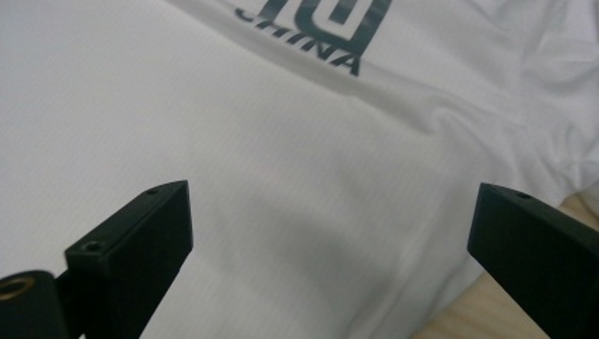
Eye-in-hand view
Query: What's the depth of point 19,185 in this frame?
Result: 0.188 metres from the camera.
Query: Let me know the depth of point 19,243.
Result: Somewhere near 0.179 metres.
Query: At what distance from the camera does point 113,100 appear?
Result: Roughly 0.201 metres.
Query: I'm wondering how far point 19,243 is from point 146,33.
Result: ~0.155 metres
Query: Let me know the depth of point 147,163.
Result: Roughly 0.188 metres.
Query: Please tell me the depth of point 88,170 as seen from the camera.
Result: 0.188 metres.
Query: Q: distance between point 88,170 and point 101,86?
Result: I get 0.058 metres.
